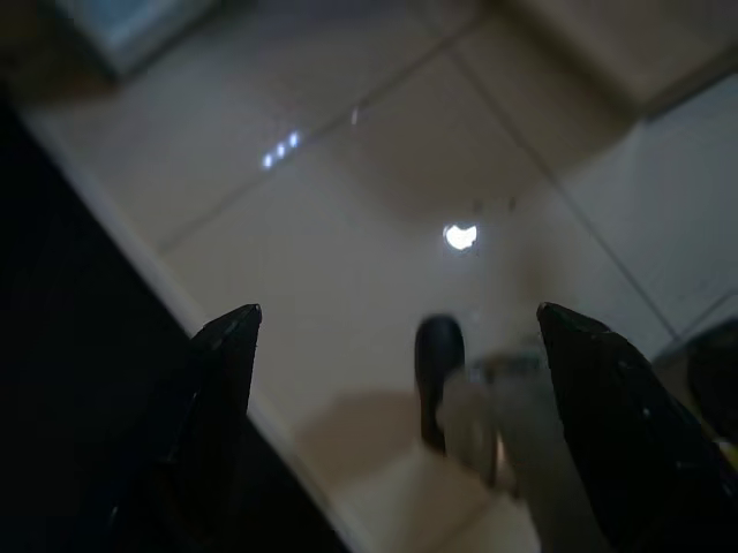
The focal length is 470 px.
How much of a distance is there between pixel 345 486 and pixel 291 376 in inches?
6.82

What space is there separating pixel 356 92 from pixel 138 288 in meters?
0.43

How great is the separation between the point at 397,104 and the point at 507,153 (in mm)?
184

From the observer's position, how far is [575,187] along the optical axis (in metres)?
0.71

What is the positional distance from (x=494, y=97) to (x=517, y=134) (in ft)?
0.22

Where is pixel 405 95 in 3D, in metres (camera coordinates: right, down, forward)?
(0.047, -0.274, 0.714)

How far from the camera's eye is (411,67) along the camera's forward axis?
0.72m

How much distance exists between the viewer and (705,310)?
2.327 feet

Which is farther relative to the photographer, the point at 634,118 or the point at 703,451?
the point at 634,118

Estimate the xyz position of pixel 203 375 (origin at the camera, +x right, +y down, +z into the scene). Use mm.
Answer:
(-29, 17, 79)

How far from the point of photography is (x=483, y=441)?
1.072 feet

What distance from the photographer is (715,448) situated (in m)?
0.07

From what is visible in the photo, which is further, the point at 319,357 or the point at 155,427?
the point at 319,357

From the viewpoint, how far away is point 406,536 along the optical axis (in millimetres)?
656

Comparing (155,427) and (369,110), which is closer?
(155,427)

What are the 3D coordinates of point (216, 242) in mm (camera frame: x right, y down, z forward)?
(-232, -47, 684)

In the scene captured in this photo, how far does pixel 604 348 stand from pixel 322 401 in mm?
617

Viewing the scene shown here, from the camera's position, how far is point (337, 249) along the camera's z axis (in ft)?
2.26

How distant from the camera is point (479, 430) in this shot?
33.7 cm

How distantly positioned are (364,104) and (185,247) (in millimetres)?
344

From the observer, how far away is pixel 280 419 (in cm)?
66.3
